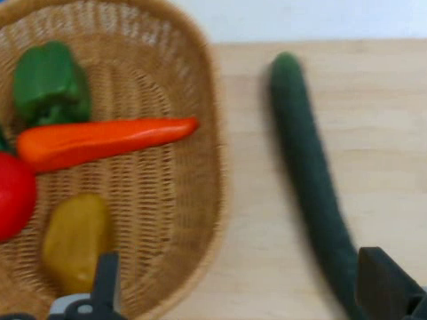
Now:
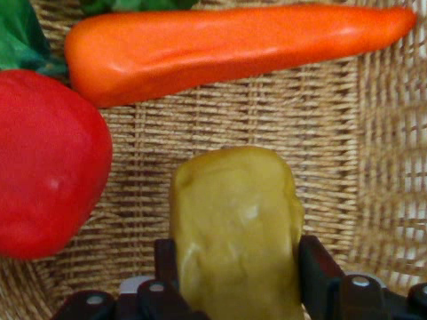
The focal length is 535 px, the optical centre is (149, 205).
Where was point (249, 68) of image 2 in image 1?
[113, 149]
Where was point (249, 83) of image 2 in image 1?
[119, 158]
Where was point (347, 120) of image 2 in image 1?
[168, 173]
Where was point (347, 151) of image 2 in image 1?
[169, 189]
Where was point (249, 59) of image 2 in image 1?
[110, 143]
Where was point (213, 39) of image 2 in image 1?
[90, 134]
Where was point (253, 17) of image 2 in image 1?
[110, 123]
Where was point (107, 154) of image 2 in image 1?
[33, 186]
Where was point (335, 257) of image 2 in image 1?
[162, 243]
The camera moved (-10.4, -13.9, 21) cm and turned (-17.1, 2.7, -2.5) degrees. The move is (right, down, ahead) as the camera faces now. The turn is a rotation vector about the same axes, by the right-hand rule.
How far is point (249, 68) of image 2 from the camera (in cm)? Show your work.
Match in image 1: (113, 149)
Lens distortion: small
Without the rotation = (113, 149) rotated by (17.1, -2.7, 2.5) degrees = (90, -26)
Parallax in x = 90 - 249 = -159 px
Pixels from centre = 90 - 149 = -59 px
Depth = (focal length * move right - pixels from centre * move ahead) / parallax = (535 * (-10.4) - (-59) * 21) / (-159) = (-5564 - (-1239)) / (-159) = -4325 / (-159) = 27.2 cm
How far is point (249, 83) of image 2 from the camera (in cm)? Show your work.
Match in image 1: (119, 158)
Lens distortion: small
Without the rotation = (119, 158) rotated by (17.1, -2.7, 2.5) degrees = (96, -15)
Parallax in x = 96 - 249 = -153 px
Pixels from centre = 96 - 149 = -53 px
Depth = (focal length * move right - pixels from centre * move ahead) / parallax = (535 * (-10.4) - (-53) * 21) / (-153) = (-5564 - (-1113)) / (-153) = -4451 / (-153) = 29.1 cm
